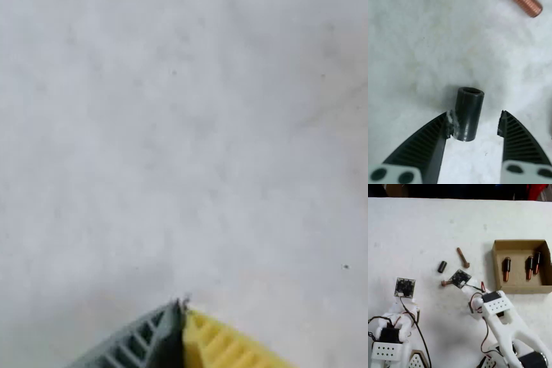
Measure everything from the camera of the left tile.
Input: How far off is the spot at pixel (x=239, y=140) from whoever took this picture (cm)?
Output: Looks like 16 cm.
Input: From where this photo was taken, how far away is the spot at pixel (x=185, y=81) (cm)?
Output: That's 16 cm.
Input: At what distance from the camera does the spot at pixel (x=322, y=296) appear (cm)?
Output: Close to 14 cm.
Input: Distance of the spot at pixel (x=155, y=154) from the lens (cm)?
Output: The depth is 16 cm.
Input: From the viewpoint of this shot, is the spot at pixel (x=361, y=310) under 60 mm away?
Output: No.
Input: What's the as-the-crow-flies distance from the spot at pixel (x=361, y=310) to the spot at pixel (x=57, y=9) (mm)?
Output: Around 120 mm, point to point.
